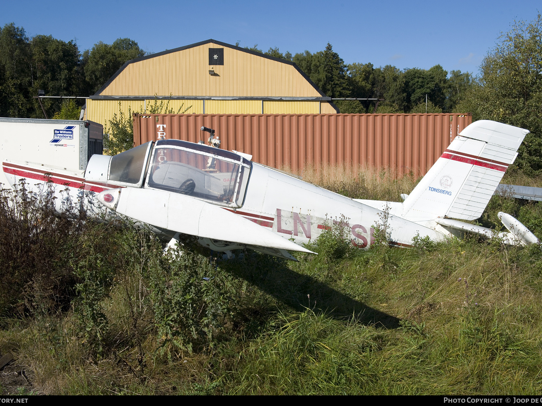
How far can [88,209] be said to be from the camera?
181 inches

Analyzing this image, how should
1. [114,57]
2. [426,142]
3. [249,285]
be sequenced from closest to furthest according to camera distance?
1. [249,285]
2. [426,142]
3. [114,57]

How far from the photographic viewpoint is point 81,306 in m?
3.21

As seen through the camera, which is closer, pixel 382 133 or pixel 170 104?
pixel 382 133

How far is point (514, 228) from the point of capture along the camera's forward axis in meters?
5.12

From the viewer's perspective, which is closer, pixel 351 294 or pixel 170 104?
pixel 351 294

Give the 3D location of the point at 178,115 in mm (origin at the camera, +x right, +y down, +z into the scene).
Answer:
(-3378, -3205, 13884)

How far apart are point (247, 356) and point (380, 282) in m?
2.53

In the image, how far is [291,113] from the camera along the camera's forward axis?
31.7 meters

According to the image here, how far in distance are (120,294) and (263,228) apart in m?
1.85

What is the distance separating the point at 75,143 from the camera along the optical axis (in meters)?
7.92

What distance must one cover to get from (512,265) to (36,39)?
223 ft

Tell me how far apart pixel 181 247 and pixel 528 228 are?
6.63 metres

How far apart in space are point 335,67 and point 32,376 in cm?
6207

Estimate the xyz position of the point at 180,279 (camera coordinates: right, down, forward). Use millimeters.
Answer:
(-723, 613, 3027)

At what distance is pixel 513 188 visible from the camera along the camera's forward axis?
372 inches

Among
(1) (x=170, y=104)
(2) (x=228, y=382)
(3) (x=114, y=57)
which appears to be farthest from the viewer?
(3) (x=114, y=57)

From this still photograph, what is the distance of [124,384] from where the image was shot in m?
2.83

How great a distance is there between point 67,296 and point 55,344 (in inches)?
38.6

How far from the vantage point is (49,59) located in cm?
5021

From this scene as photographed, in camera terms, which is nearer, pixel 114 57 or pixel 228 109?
pixel 228 109

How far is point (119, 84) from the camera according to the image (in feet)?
103

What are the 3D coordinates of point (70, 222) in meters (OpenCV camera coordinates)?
(-2.39, 0.23, 4.52)
